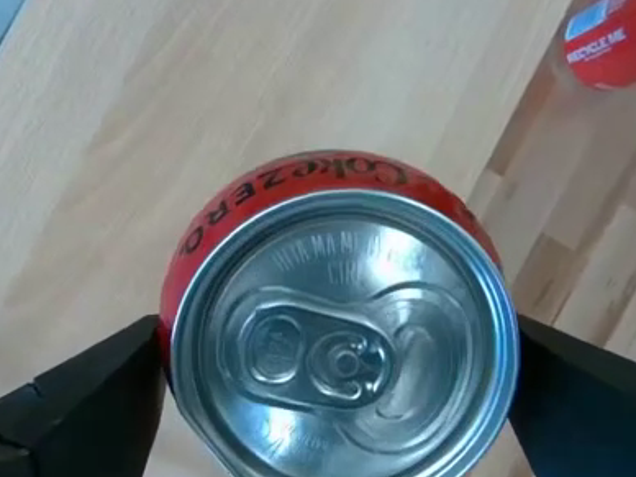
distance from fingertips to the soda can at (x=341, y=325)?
About 3.0 centimeters.
